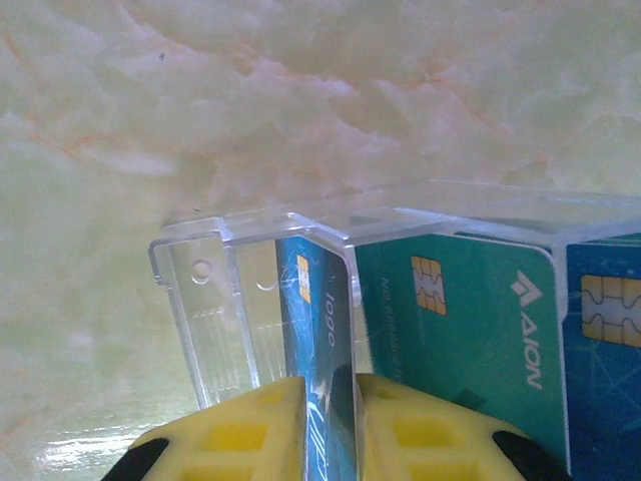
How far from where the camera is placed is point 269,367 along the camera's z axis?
15.3cm

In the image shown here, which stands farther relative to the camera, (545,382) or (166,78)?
(166,78)

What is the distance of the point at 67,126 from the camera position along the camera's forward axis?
128 millimetres

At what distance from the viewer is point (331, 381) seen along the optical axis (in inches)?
3.54

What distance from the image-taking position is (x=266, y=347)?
151 mm

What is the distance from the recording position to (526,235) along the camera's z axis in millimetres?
62

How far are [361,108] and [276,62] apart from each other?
0.108 feet

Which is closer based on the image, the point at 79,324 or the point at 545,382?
the point at 545,382

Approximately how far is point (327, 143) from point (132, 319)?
9.6 cm

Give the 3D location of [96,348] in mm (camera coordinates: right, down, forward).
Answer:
(-85, 40, 144)

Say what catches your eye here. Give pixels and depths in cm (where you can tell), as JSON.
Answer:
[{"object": "clear tray", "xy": [205, 291]}, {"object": "teal card", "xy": [451, 321], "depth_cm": 7.9}]

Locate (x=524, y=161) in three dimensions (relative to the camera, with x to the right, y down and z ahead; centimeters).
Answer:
(7.8, -3.1, 14.9)

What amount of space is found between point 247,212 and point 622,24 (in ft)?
0.508

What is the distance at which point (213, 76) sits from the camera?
131 mm

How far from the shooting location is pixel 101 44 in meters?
0.125

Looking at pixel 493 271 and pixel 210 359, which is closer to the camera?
pixel 493 271

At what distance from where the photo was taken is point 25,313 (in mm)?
139

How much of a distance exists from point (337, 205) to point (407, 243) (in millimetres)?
58
